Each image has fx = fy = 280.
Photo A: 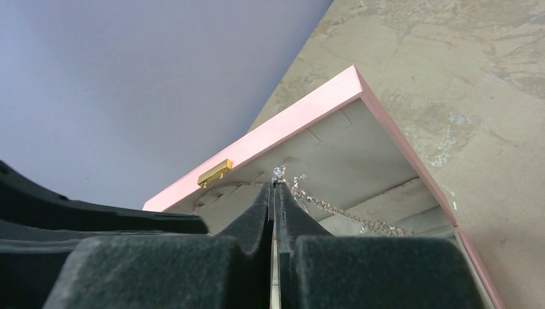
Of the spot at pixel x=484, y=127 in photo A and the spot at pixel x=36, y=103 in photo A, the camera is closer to the spot at pixel x=484, y=127 in photo A.
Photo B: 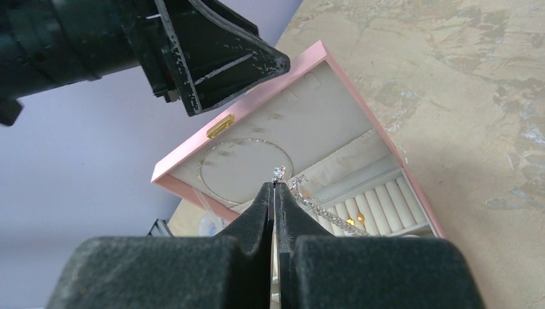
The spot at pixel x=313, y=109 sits 10.7 inches from the camera.
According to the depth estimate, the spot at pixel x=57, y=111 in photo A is 17.7 inches from the camera.
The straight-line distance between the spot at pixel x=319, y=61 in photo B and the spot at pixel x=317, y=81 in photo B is 1.1 inches.
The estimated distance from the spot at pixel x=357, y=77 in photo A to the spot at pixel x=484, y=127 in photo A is 10.2 inches.
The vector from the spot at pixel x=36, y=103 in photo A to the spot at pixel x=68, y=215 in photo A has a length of 16.0 inches.
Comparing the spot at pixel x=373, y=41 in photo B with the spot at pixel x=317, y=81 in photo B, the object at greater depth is the spot at pixel x=373, y=41 in photo B.
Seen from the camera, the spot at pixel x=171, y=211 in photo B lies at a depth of 28.1 inches.
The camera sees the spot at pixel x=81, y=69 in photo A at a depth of 17.6 inches.
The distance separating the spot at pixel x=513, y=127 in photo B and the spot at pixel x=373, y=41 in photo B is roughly 10.6 inches.
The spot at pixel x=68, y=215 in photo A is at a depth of 5.8 inches.
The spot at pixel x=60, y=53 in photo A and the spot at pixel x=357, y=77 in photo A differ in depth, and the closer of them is the spot at pixel x=357, y=77 in photo A.
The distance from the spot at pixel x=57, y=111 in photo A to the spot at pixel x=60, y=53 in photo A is 3.6 inches.
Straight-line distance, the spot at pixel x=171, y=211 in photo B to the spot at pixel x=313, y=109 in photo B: 22.4 inches.
